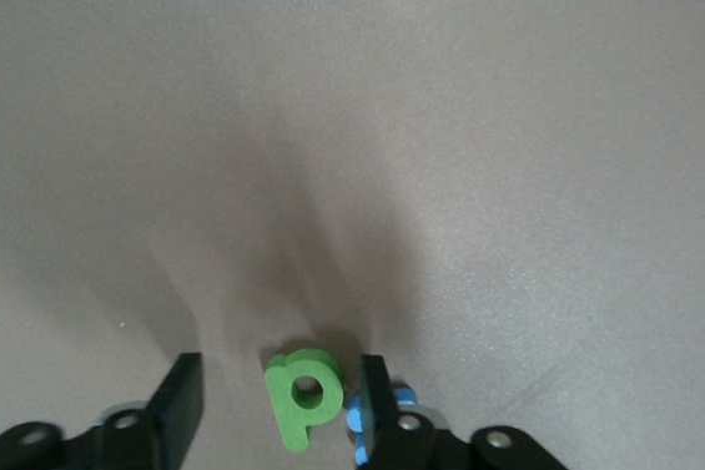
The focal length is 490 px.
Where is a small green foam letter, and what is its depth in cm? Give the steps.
Pixel: (298, 408)
Opposite edges: (273, 408), (342, 387)
Size in pixels = √((342 − 273)² + (408 − 387)²) = 72 px
Actual size ≈ 2.4 cm
Distance from the camera = focal length × actual size ÷ size in pixels = 490 × 2.4 ÷ 72 = 16.3 cm
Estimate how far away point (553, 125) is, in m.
0.140
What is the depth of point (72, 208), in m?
0.155
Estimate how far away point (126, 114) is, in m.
0.148
